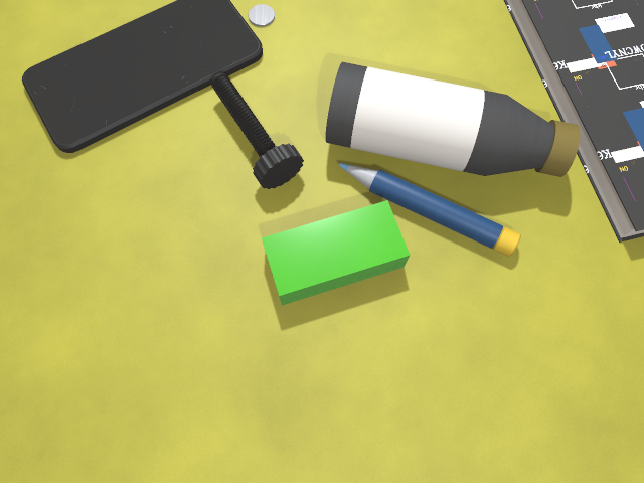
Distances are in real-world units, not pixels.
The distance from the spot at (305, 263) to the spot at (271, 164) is 5.9 cm.
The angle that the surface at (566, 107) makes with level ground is 89 deg.
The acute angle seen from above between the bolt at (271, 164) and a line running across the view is 58 deg.
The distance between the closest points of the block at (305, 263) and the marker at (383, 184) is 0.7 cm.
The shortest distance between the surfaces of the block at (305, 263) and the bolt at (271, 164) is 3.4 cm.
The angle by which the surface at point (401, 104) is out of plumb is 71 deg.
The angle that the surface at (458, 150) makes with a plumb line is 26 deg.
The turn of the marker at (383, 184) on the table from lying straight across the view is 28 deg.
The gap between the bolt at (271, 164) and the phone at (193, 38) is 1.0 cm.
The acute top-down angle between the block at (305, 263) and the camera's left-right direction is 18 deg.
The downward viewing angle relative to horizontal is 69 deg.
